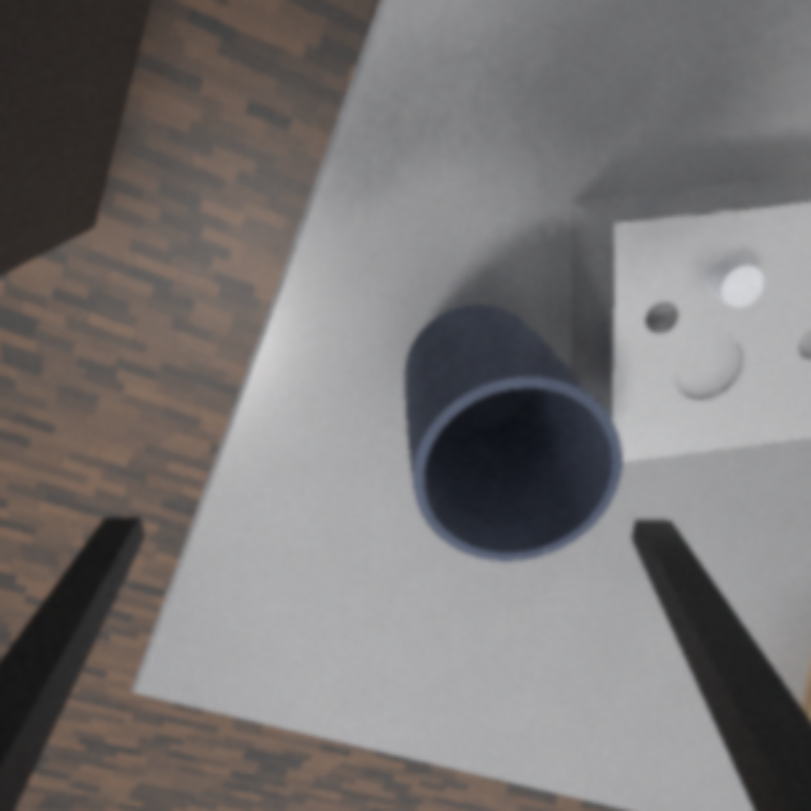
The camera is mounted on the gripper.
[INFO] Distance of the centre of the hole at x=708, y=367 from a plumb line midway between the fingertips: 4 inches
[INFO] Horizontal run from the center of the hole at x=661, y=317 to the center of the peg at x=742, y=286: 1 inch
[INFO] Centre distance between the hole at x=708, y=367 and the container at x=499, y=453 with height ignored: 3 inches
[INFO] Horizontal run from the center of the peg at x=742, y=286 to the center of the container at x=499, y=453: 3 inches
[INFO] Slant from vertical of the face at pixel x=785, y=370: 90 deg
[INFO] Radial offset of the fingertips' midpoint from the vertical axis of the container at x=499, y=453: 2 inches
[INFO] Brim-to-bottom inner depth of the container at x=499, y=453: 3 inches
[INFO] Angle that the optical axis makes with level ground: 65 deg
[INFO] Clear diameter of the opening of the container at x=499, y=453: 2 inches
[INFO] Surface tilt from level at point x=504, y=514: 89 deg
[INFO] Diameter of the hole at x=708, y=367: 1 inch
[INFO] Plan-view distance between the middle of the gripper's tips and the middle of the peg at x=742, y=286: 5 inches
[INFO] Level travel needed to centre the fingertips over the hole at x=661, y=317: 4 inches
